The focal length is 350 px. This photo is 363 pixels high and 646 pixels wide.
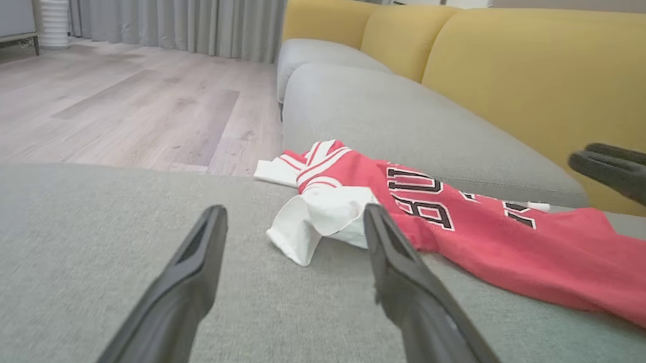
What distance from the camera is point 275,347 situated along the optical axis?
19.7cm

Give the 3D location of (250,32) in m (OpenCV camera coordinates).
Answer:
(-0.700, -1.450, 3.331)

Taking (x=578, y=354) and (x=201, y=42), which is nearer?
(x=578, y=354)

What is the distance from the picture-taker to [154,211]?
302mm

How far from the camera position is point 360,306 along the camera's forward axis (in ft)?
0.781

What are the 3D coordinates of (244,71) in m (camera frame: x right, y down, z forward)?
(-0.646, -0.903, 2.823)

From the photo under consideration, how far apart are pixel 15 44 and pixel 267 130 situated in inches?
90.88

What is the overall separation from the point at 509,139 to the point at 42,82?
222.1cm

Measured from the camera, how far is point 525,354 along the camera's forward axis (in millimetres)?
229

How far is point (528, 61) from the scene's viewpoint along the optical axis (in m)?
0.997

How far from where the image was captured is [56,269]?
0.218 metres

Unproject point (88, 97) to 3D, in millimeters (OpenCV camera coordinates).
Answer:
(-1195, -433, 1665)

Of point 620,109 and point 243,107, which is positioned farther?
point 243,107

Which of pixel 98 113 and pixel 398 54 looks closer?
pixel 98 113

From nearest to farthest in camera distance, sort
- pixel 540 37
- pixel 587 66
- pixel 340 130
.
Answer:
pixel 340 130, pixel 587 66, pixel 540 37

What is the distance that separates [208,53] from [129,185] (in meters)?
3.392

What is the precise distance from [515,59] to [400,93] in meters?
0.341

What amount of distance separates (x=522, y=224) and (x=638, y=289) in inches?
3.72

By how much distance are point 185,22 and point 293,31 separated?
1.276 metres

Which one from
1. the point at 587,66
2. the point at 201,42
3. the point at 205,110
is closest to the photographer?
the point at 587,66

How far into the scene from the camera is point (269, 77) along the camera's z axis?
9.080ft

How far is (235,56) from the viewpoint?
3.404 meters

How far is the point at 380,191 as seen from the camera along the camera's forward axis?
35.7cm
